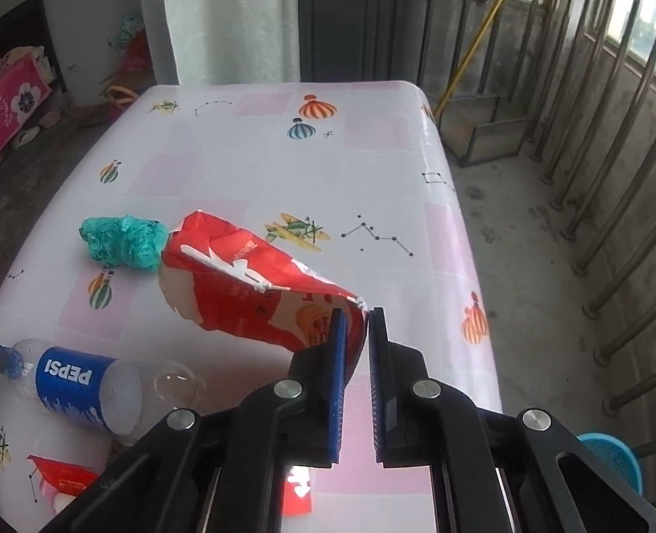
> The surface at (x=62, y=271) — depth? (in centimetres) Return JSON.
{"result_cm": 29.6}
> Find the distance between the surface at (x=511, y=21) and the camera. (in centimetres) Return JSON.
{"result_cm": 109.9}
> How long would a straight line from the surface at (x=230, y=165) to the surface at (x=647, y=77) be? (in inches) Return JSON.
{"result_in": 37.2}
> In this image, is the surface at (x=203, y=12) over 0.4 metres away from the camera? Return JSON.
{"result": true}
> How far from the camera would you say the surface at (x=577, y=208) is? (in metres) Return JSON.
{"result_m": 0.940}
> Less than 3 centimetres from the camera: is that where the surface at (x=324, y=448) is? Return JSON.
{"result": false}
